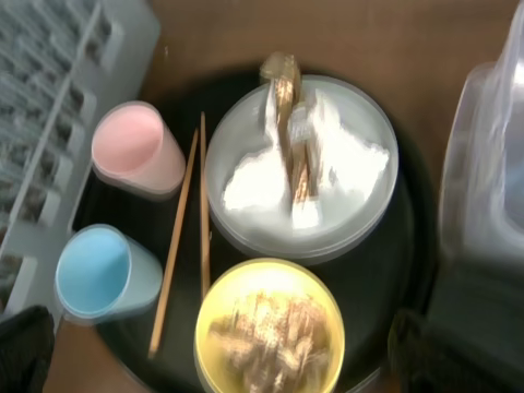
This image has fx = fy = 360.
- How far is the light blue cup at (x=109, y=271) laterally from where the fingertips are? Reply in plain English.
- It's 11.1 centimetres left.
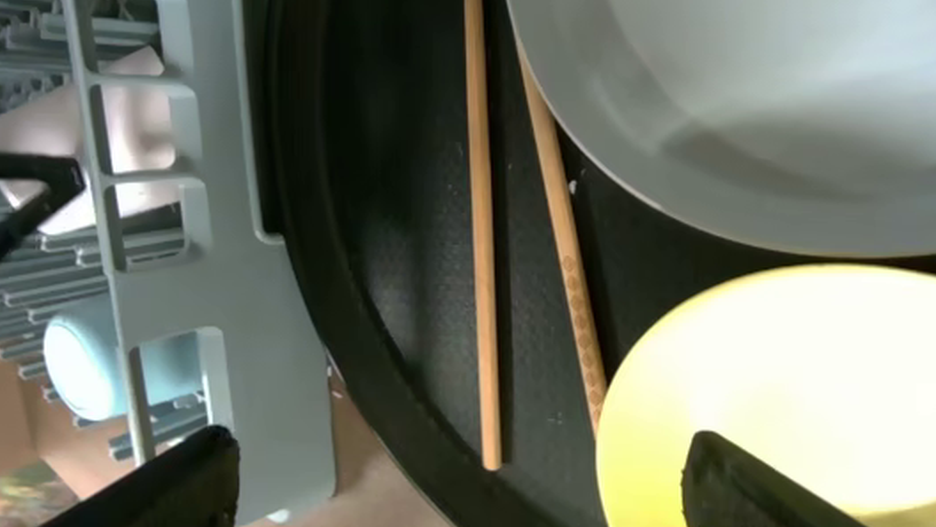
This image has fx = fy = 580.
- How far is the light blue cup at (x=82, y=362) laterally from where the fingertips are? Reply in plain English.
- It's 17.8 centimetres left.
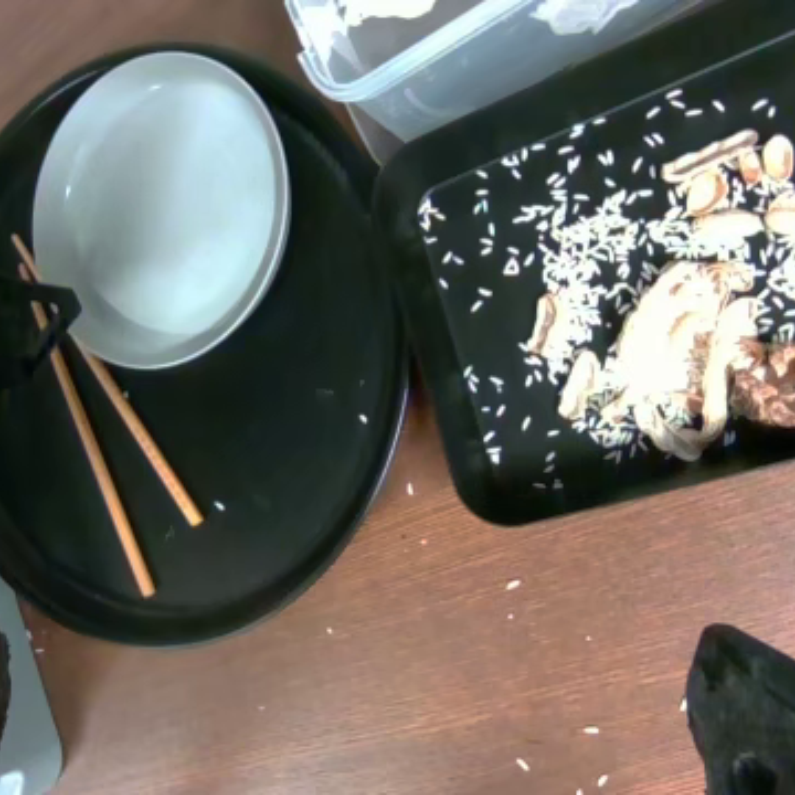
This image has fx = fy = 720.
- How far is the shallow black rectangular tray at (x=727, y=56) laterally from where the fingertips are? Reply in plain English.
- It's 17.1 centimetres right.
